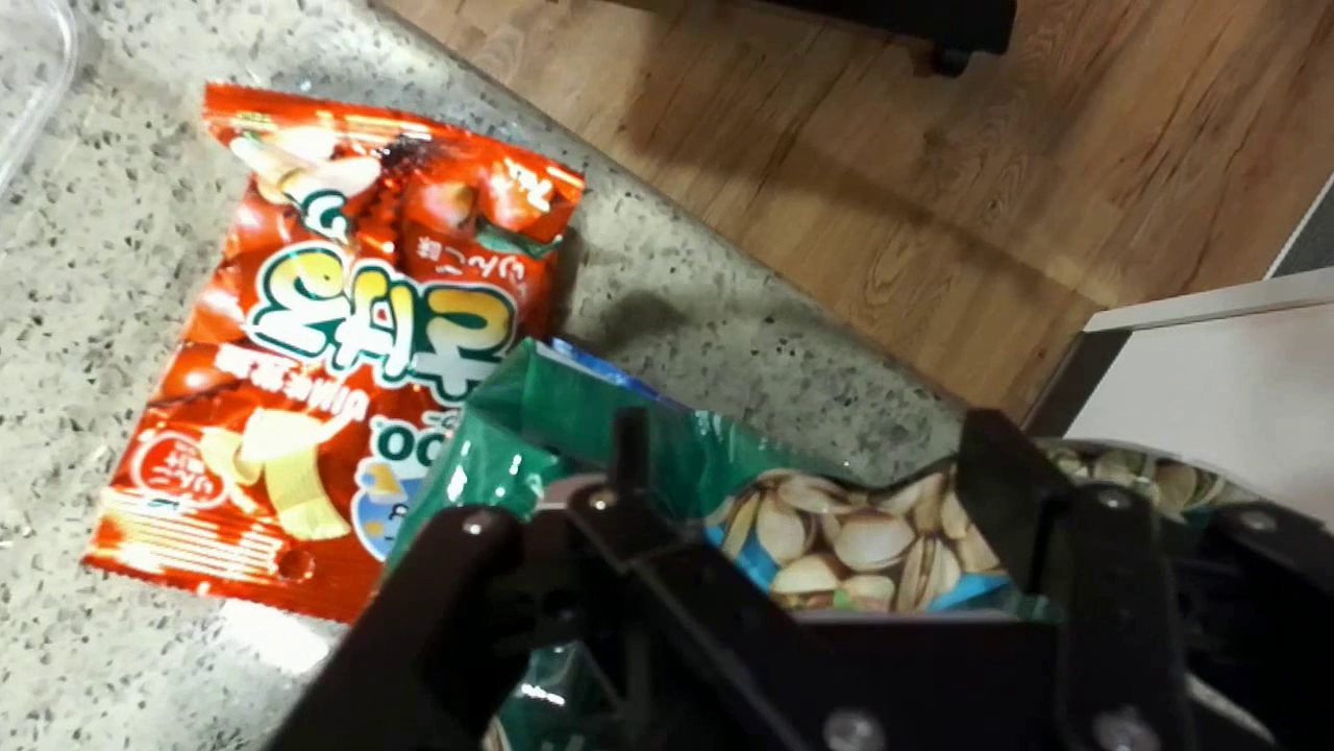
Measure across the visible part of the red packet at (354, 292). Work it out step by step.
Real size ≈ 14.0 cm
Edges: (273, 608), (401, 113)
Size in the image = √((401 - 273)² + (608 - 113)²) = 511 px
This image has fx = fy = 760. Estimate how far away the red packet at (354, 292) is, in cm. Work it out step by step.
Distance from the camera = focal length · real size / size in the image = 760 · 14.0 / 511 = 20.8 cm
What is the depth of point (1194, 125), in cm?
109.7
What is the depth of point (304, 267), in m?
0.209
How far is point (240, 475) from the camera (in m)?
0.207
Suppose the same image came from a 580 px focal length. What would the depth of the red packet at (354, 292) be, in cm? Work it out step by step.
Distance from the camera = focal length · real size / size in the image = 580 · 14.0 / 511 = 15.9 cm
